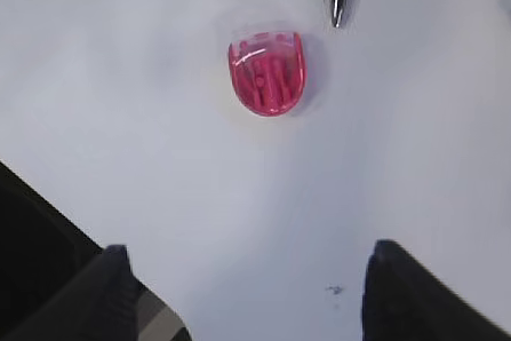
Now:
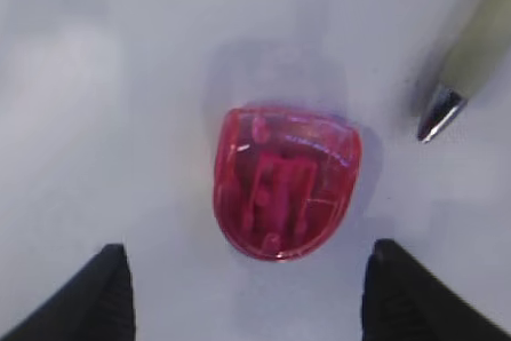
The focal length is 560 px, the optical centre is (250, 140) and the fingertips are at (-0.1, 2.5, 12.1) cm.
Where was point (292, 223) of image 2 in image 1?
[280, 91]
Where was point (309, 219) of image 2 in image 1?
[288, 85]
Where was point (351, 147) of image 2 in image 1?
[296, 40]
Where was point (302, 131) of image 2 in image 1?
[266, 41]
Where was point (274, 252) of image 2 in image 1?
[276, 109]
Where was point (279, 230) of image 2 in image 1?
[275, 97]
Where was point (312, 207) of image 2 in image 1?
[287, 78]
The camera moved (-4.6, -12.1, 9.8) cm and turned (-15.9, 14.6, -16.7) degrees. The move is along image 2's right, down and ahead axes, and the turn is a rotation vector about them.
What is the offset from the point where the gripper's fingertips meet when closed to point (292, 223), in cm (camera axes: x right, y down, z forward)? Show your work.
Match in image 1: (280, 91)
Lens distortion: small
Without the rotation = (280, 91) rotated by (15.9, -14.6, 16.7) degrees = (172, -84)
Parallax in y = -84 − 223 = -307 px
Pixels from centre = -84 − 140 = -224 px
Depth = (focal length × move down − pixels from centre × move ahead) / parallax = (560 × (-12.1) − (-224) × 9.8) / (-307) = (-6776 − (-2195.2)) / (-307) = -4580.8 / (-307) = 14.9 cm
Right of the camera = (x − centre x) × depth / focal length = (292 − 250) × 14.9 / 560 = 1.1 cm
Down from the camera = (y − centre y) × depth / focal length = (223 − 140) × 14.9 / 560 = 2.2 cm
From the fingertips = (right, down, depth) − fingertips = (1.1, 2.2, 14.9) − (-0.1, 2.5, 12.1) = (1.2, -0.3, 2.8) cm
Between the fingers? no
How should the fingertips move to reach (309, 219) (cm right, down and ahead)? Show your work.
Match in image 1: (288, 85)
Lens distortion: small
Without the rotation = (288, 85) rotated by (15.9, -14.6, 16.7) degrees = (182, -88)
Parallax in y = -88 − 219 = -307 px
Pixels from centre = -88 − 140 = -228 px
Depth = (focal length × move down − pixels from centre × move ahead) / parallax = (560 × (-12.1) − (-228) × 9.8) / (-307) = (-6776 − (-2234.4)) / (-307) = -4541.6 / (-307) = 14.8 cm
Right of the camera = (x − centre x) × depth / focal length = (309 − 250) × 14.8 / 560 = 1.6 cm
Down from the camera = (y − centre y) × depth / focal length = (219 − 140) × 14.8 / 560 = 2.1 cm
From the fingertips = (right, down, depth) − fingertips = (1.6, 2.1, 14.8) − (-0.1, 2.5, 12.1) = (1.7, -0.4, 2.7) cm
Between the fingers? no
